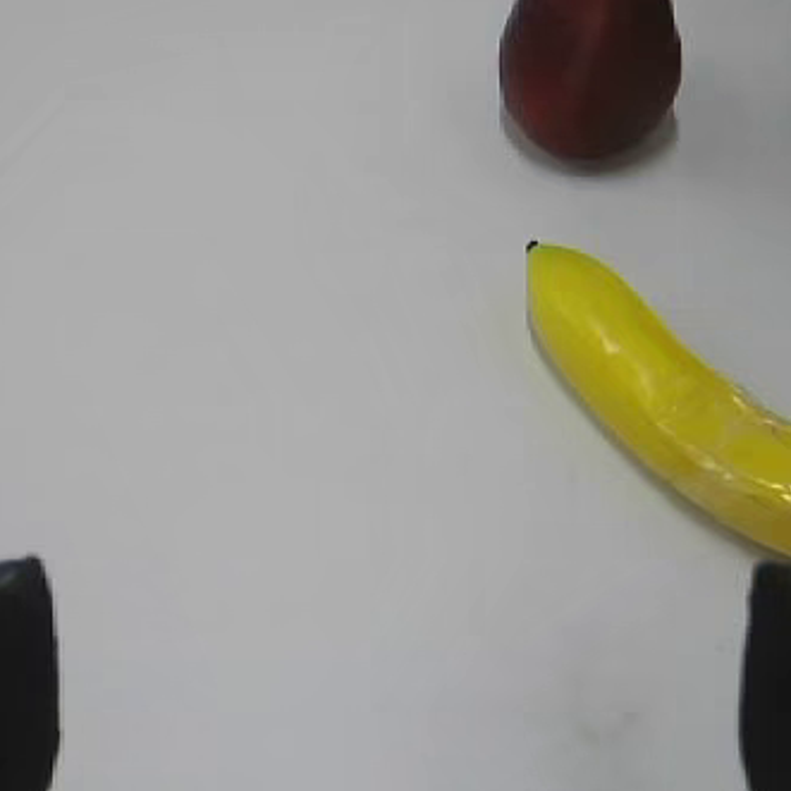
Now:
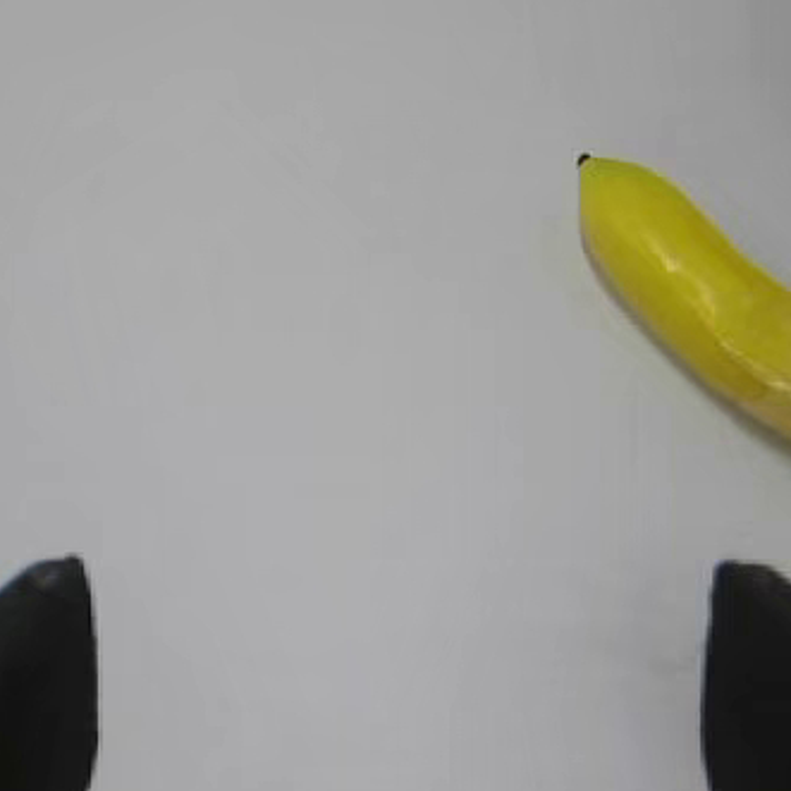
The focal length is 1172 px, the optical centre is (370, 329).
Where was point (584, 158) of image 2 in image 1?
[532, 245]
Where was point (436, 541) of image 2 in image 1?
[376, 606]
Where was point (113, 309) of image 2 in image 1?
[70, 370]
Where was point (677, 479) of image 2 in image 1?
[612, 554]
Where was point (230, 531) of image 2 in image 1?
[173, 590]
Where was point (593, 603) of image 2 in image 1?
[527, 672]
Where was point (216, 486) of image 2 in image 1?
[162, 545]
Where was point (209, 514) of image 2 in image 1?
[153, 573]
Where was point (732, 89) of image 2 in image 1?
[673, 189]
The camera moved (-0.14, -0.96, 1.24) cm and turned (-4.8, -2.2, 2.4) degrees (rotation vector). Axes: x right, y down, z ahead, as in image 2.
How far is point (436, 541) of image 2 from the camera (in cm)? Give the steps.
Match in image 1: (376, 606)
Lens distortion: small
With the camera's turn undone = (376, 606) rotated by (4.8, 2.2, -2.4) degrees = (430, 503)
Parallax in y = 503 - 541 = -38 px
Pixels from centre = 503 - 329 = 174 px
Depth = (focal length * move down - pixels from centre * move ahead) / parallax = (1172 * (-0.96) - 174 * 1.24) / (-38) = (-1125.12 - 215.76) / (-38) = -1340.88 / (-38) = 35.3 cm
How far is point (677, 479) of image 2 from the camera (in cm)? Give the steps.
Match in image 1: (612, 554)
Lens distortion: small
With the camera's turn undone = (612, 554) rotated by (4.8, 2.2, -2.4) degrees = (663, 444)
Parallax in y = 444 - 479 = -35 px
Pixels from centre = 444 - 329 = 115 px
Depth = (focal length * move down - pixels from centre * move ahead) / parallax = (1172 * (-0.96) - 115 * 1.24) / (-35) = (-1125.12 - 142.6) / (-35) = -1267.72 / (-35) = 36.2 cm
